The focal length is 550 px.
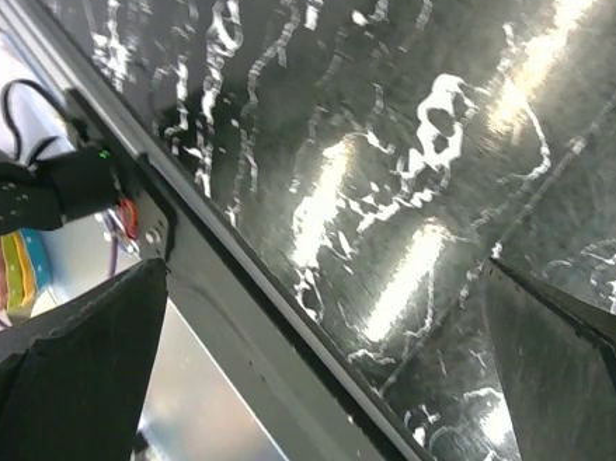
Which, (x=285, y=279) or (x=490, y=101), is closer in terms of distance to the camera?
(x=490, y=101)

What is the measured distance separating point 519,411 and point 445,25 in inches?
6.14

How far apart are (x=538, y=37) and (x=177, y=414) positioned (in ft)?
1.98

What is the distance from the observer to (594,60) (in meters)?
0.18

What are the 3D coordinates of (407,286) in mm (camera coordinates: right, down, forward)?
(53, 29, 291)

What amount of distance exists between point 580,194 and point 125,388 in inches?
6.64

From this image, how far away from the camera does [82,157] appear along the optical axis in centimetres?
49.2

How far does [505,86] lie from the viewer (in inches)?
8.15

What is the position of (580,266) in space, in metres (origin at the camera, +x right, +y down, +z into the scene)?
(0.107, 0.014, 0.212)

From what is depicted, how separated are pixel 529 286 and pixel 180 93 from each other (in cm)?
33.3

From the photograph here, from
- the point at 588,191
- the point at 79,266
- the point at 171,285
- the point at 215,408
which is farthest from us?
the point at 79,266

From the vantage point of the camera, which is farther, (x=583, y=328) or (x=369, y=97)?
(x=369, y=97)

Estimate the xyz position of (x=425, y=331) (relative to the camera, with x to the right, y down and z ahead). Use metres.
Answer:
(0.063, 0.053, 0.293)

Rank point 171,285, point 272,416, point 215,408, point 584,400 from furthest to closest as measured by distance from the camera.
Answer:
1. point 215,408
2. point 171,285
3. point 272,416
4. point 584,400

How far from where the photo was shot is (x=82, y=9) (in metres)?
0.47

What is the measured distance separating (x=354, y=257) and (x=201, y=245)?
182mm

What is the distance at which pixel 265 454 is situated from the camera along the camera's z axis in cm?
50.9

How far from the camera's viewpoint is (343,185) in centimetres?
30.1

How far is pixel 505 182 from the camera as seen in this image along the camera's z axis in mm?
223

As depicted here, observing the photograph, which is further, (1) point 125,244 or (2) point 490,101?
(1) point 125,244

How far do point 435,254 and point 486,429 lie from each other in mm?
98

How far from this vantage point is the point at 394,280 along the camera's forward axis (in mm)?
297

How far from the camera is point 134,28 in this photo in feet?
1.36
